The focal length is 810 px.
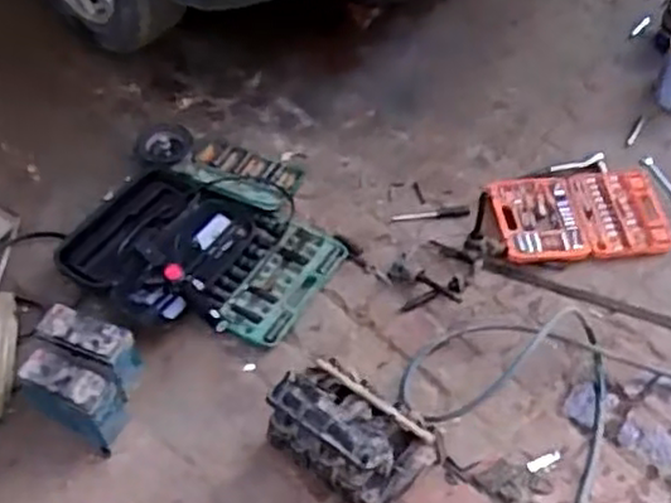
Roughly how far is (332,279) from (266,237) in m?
0.183

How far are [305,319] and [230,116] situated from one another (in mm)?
687

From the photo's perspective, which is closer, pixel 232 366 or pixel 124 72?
pixel 232 366

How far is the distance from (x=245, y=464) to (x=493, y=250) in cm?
72.0

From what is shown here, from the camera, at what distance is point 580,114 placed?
209.5 centimetres

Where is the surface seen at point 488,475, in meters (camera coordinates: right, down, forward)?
(0.294, 0.432, 1.517)

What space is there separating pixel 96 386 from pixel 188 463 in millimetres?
240

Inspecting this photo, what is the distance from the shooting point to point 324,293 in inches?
69.91

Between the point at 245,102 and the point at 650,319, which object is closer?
the point at 650,319

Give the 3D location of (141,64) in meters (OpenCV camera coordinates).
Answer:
(-0.542, -0.514, 2.329)

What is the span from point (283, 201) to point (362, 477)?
2.538 feet

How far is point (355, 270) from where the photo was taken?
1.816m

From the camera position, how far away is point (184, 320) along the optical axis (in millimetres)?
1724

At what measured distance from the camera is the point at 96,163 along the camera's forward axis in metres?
2.036

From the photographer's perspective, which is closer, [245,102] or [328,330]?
[328,330]

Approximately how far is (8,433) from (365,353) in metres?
0.740

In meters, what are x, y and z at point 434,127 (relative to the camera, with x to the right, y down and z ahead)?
(0.252, -0.310, 2.112)

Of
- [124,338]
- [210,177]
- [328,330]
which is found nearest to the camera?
[124,338]

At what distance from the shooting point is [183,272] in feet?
5.788

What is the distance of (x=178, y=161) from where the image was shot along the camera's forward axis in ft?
6.539

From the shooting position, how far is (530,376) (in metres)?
1.636

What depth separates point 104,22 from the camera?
7.217 feet

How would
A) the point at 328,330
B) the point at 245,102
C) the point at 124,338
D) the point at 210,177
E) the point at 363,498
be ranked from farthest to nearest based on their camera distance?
the point at 245,102
the point at 210,177
the point at 328,330
the point at 124,338
the point at 363,498
